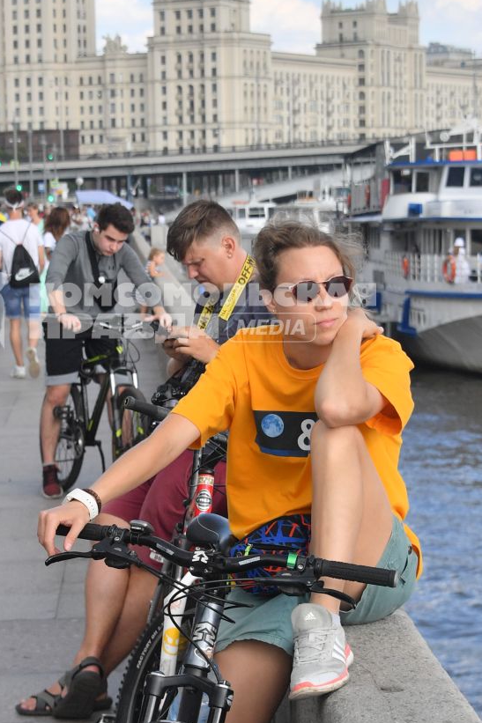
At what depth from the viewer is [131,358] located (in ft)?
28.9

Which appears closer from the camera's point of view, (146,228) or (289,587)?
(289,587)

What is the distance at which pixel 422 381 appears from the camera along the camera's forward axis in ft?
104

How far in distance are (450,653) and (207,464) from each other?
29.9 feet

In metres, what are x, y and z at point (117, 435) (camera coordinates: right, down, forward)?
(-0.57, 0.34, 7.34)

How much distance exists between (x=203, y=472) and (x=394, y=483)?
0.47 meters

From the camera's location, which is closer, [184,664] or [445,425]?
[184,664]

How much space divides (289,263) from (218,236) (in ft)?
4.57

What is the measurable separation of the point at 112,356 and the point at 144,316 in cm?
123

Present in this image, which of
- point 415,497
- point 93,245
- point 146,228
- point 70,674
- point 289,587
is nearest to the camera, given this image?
point 289,587

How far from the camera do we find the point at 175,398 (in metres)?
5.16

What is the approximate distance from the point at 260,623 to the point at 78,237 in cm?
569

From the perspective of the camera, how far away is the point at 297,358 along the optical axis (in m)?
3.71

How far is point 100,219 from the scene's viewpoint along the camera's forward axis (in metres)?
8.37

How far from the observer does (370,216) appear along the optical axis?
37769mm

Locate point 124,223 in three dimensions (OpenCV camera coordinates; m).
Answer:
(-0.61, -0.73, 8.39)

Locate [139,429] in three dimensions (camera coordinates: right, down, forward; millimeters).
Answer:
(-412, 276, 6503)

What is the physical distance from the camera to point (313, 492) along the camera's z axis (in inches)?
140

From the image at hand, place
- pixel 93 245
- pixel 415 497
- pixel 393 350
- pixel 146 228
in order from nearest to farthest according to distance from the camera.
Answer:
pixel 393 350
pixel 93 245
pixel 415 497
pixel 146 228

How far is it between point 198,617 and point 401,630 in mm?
653

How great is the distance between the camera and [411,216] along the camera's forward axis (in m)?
32.3

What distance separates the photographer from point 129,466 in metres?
3.53

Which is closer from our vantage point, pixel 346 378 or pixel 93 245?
pixel 346 378
